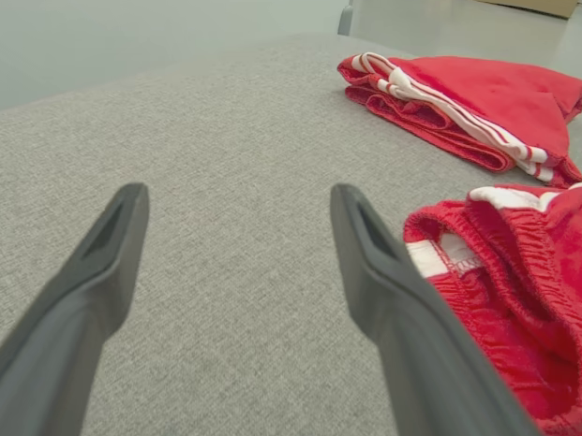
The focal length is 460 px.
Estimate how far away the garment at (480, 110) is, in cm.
36.2
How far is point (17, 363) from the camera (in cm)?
6.2
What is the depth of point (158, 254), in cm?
22.4
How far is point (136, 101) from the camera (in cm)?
37.4
